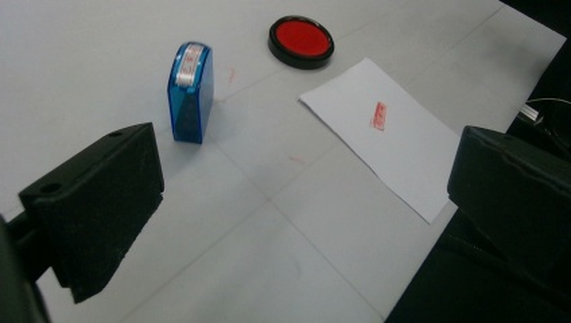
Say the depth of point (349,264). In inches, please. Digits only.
7.7
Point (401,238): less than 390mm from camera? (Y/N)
Y
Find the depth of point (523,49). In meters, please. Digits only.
0.422
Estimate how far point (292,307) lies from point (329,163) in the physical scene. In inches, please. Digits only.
4.3
